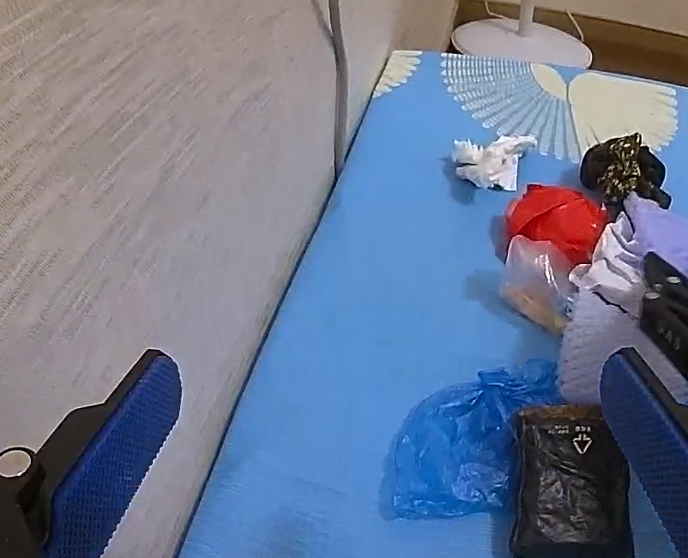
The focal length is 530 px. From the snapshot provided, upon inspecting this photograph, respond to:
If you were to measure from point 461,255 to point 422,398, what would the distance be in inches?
4.58

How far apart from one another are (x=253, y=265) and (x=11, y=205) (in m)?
0.178

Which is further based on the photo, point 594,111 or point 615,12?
point 615,12

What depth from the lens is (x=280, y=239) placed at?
0.327 m

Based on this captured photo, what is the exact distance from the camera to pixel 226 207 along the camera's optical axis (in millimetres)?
246

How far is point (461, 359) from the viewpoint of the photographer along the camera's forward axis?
11.78 inches

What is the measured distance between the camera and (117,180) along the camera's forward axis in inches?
6.36

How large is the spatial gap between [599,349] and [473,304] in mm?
90

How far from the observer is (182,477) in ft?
0.777

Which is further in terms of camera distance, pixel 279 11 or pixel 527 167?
pixel 527 167

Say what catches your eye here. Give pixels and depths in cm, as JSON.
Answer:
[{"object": "blue mat", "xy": [392, 280], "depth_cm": 34.1}, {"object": "blue bag", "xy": [459, 444], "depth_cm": 25.5}, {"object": "black packet", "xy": [566, 490], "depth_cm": 22.5}]

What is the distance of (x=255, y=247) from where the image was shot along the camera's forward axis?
0.952ft

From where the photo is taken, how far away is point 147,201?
0.597ft

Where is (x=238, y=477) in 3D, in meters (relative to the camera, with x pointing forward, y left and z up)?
(0.251, 0.054, -0.101)

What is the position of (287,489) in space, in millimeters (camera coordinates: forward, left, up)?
(248, 29, -105)

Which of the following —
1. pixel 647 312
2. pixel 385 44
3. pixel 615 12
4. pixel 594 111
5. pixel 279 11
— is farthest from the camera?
pixel 615 12

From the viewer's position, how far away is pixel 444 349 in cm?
30.4

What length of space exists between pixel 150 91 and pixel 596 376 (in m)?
0.247
